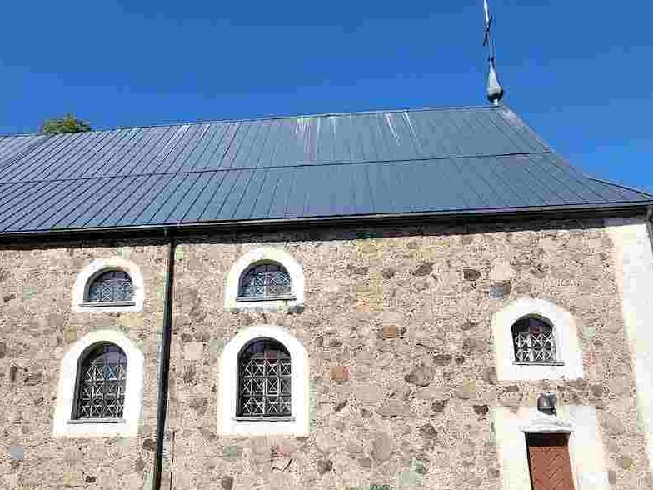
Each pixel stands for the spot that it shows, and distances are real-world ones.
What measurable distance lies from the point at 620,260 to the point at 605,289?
806 mm

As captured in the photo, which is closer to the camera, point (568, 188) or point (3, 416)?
point (3, 416)

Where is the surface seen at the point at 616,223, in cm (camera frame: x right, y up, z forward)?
(684, 41, 1337)

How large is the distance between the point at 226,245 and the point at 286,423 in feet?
15.4

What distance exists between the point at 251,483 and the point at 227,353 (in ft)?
9.79

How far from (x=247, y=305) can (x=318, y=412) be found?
3090mm

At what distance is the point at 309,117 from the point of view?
66.2 ft

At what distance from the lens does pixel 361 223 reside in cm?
1356

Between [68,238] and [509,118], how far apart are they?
1443cm

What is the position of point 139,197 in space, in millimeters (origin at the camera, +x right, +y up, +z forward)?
(-5409, 1282, 15189)

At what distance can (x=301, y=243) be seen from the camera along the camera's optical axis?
13488mm

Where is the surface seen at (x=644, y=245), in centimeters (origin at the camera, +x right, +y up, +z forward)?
(734, -10, 1309)

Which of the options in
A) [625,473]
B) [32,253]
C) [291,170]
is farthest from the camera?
[291,170]

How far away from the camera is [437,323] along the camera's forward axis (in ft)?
41.3

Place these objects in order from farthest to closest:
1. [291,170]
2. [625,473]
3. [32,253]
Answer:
[291,170], [32,253], [625,473]

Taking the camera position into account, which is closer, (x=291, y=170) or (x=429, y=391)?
(x=429, y=391)

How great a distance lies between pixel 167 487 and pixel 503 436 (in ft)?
24.7

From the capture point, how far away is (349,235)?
1351cm

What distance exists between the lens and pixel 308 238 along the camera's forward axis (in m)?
13.5

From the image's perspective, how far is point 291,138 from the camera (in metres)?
18.9

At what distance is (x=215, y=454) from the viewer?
11.6 metres

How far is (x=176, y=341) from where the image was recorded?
1261 centimetres

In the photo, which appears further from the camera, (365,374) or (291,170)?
(291,170)
